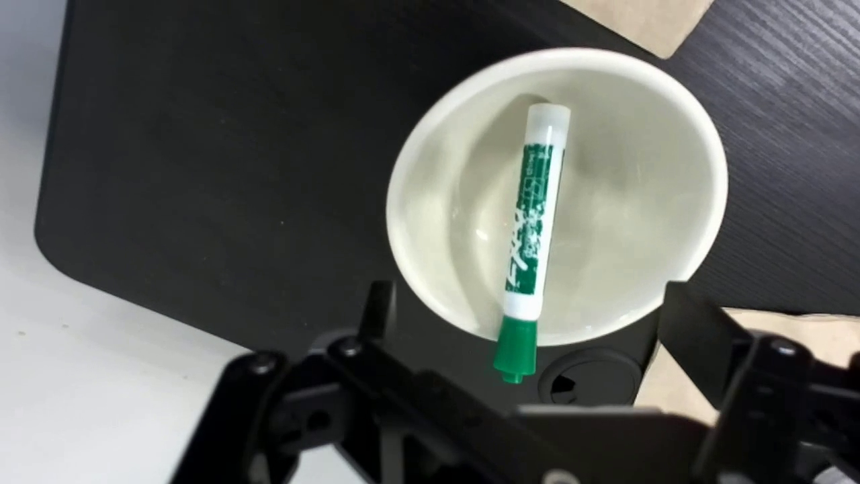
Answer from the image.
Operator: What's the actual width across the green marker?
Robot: 1.6 cm
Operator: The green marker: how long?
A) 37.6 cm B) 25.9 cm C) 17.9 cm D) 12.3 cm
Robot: D
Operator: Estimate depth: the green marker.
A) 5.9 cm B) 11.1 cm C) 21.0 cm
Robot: C
